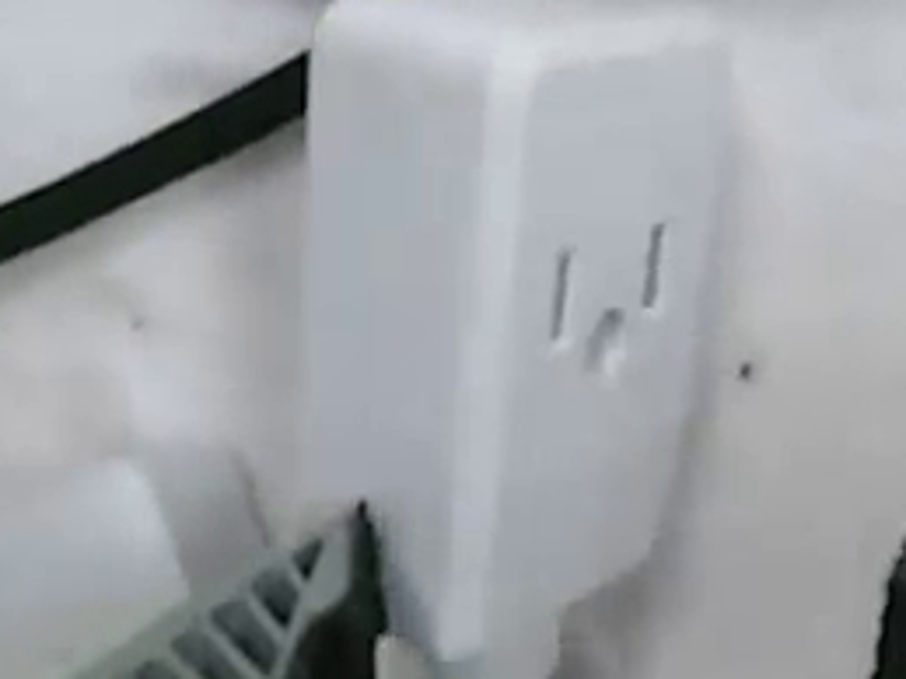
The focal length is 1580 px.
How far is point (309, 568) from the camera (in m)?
0.12
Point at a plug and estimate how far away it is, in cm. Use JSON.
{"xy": [515, 138], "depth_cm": 10.5}
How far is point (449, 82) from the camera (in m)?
0.11
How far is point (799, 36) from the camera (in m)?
0.13
